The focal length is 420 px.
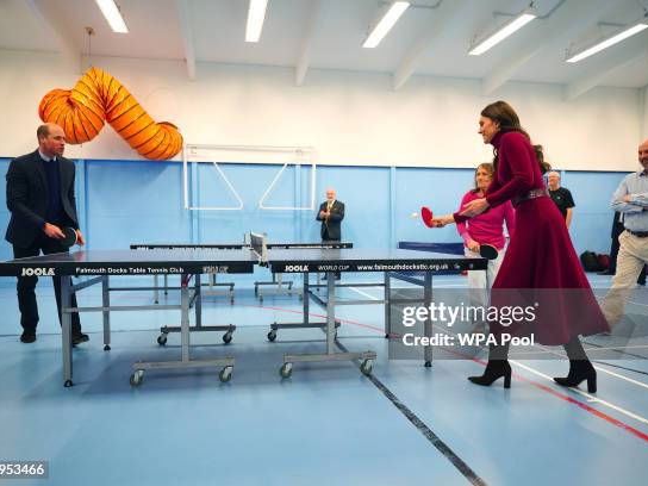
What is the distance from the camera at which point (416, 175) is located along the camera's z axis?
9.40 metres

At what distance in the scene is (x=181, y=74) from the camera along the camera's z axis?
8.42m

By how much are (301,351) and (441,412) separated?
142 centimetres

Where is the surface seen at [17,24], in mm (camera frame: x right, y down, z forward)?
(-5199, -3705, 7058)

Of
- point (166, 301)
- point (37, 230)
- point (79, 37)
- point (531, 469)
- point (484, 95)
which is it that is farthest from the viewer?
point (484, 95)

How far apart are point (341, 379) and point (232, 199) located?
21.7 feet

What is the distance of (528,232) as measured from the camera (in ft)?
7.48

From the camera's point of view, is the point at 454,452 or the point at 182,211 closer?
the point at 454,452

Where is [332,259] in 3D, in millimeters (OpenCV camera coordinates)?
(55, 100, 2596)

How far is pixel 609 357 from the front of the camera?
3214 mm

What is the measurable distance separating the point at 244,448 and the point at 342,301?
1.18 m

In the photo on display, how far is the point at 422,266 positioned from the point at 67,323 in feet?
7.33

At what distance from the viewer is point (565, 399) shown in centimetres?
240

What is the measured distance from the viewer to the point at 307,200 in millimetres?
9007

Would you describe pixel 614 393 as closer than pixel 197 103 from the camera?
Yes

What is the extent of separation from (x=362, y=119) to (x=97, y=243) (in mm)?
6070

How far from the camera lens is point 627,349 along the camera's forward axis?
11.2ft

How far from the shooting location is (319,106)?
29.4 feet

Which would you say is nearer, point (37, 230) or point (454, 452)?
point (454, 452)

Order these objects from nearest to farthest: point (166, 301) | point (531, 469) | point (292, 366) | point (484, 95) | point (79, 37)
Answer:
point (531, 469)
point (292, 366)
point (166, 301)
point (79, 37)
point (484, 95)

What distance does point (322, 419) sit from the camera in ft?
7.00

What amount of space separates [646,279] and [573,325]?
7059 millimetres

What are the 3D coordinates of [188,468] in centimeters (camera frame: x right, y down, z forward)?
(-54, 91, 168)
